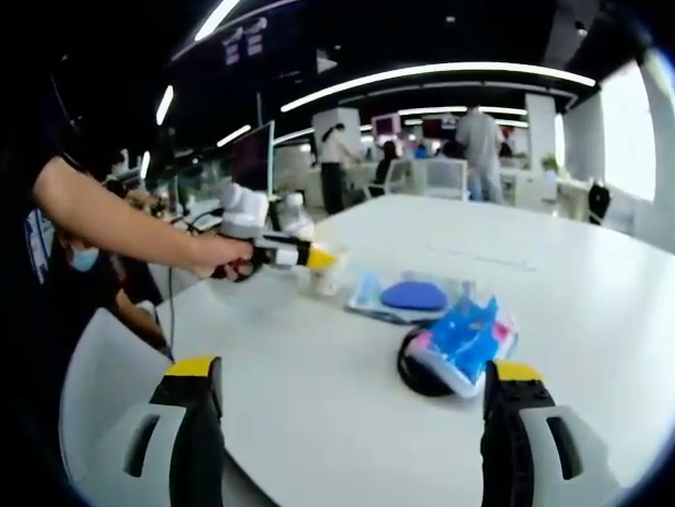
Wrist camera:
Looking at this photo, what's the depth of the surface at (338, 144)?
339.6 centimeters.
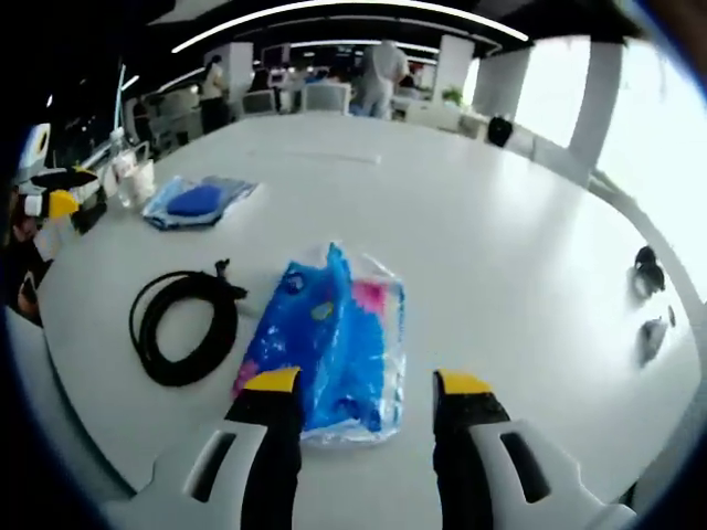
Looking at this photo, what's the depth of the surface at (514, 136)?
155.0 centimeters.
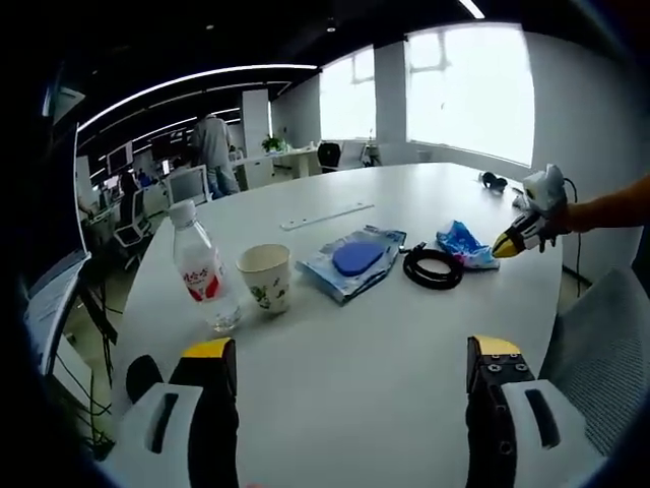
Looking at this photo, what's the depth of the white power strip located at (327, 214)?
60.7 centimeters.
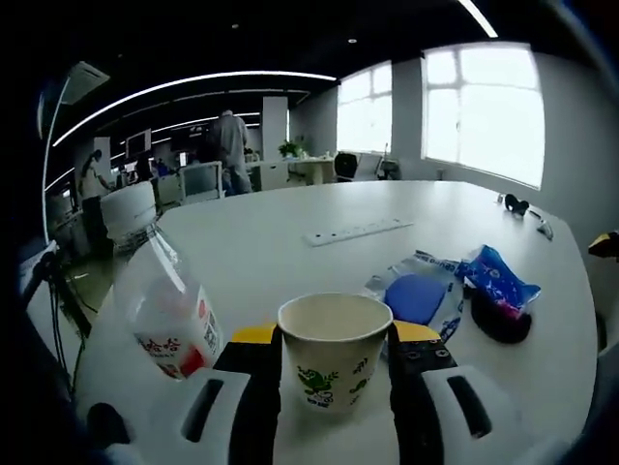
Looking at this photo, what's the depth of the surface at (175, 148)?
222.7 centimeters.
